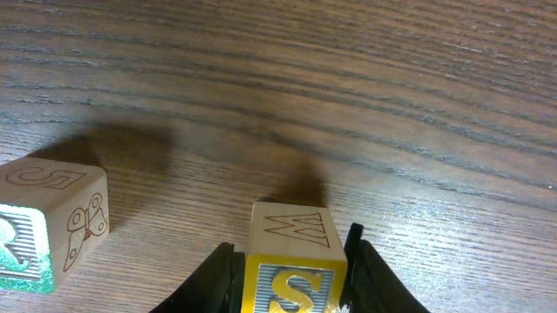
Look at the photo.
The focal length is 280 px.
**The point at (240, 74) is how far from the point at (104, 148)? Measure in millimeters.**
57 mm

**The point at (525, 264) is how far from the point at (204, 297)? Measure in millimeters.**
137 mm

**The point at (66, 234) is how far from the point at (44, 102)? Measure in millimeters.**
47 mm

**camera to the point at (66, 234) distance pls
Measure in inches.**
3.4 in

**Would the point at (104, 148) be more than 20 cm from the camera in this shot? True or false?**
False

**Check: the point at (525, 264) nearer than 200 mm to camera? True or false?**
True

